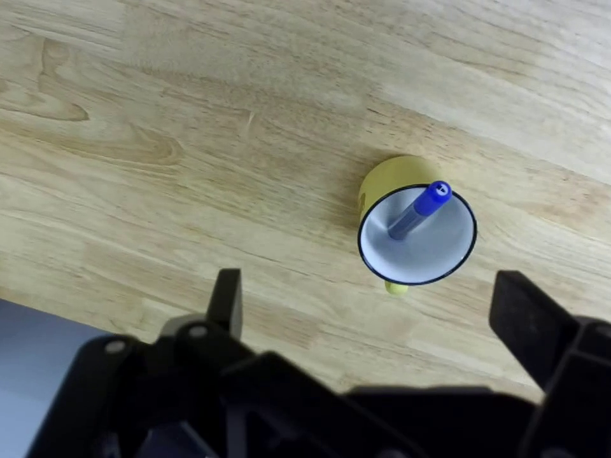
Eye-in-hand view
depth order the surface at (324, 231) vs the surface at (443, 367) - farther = the surface at (443, 367)
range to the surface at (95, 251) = 0.515 m
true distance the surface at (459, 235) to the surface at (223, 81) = 0.249 m
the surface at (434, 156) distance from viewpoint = 0.448 m
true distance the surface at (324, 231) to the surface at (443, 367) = 0.236 m
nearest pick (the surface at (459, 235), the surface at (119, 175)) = the surface at (459, 235)
